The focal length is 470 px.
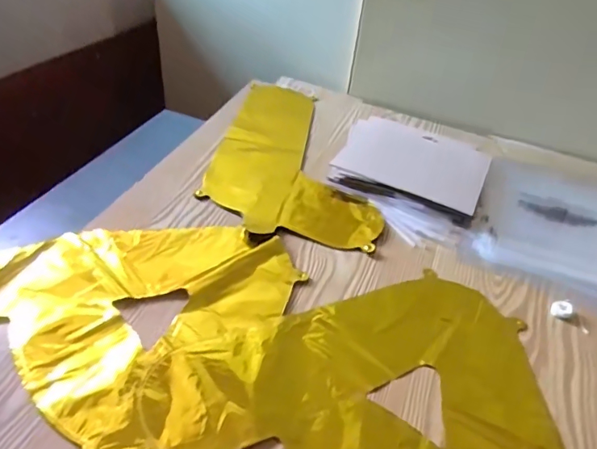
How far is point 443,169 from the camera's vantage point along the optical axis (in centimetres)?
74.9

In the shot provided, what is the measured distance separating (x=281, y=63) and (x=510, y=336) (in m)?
0.949

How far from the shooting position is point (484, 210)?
0.649m

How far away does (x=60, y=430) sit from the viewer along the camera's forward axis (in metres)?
0.370

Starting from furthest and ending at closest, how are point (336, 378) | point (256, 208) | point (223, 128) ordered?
point (223, 128) → point (256, 208) → point (336, 378)

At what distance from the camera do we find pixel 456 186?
740 millimetres

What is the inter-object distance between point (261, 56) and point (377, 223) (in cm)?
76.8

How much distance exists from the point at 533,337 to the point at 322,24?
0.955 m

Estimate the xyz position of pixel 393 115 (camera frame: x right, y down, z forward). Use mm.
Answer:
(177, -202, 868)

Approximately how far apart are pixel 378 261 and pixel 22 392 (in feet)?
1.257

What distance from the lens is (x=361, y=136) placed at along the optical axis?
74.9 centimetres

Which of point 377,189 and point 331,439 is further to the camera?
point 377,189

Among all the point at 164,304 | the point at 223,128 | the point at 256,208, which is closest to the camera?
the point at 164,304

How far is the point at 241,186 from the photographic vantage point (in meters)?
0.639

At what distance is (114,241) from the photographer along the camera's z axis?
0.540m

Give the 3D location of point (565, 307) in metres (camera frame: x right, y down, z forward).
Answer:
(0.298, 0.092, 0.520)

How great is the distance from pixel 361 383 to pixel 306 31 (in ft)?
3.267

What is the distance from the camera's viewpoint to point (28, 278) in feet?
1.610

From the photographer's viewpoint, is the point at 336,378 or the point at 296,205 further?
the point at 296,205

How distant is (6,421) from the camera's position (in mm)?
374

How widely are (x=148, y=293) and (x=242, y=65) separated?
33.97 inches

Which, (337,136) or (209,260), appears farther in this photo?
(337,136)

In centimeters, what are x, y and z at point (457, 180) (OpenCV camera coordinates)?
(25.4, -7.0, 74.3)
